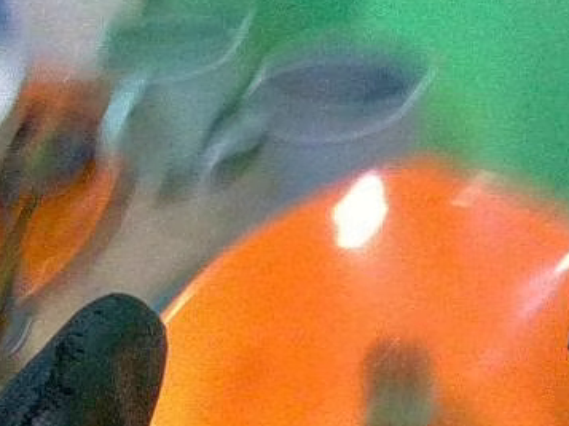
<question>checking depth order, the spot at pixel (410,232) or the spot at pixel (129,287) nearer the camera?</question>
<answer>the spot at pixel (410,232)</answer>
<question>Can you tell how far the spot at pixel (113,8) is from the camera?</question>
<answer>around 18.4 in</answer>
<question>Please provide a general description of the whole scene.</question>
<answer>The photo is a blurry close view dominated by a large, shiny, rounded orange object at the lower right, with a green area above it. Indistinct greyish shapes and another orange item appear towards the upper left and left. A dark, rounded fingertip, probably part of the gripper, is visible at the lower left.</answer>
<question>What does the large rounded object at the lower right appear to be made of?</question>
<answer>It appears to be made of a smooth, shiny material, possibly plastic.</answer>
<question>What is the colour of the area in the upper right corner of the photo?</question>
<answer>The area in the upper right corner is green.</answer>
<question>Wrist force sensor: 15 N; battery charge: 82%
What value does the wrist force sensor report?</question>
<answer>The wrist force sensor reports 15 N.</answer>
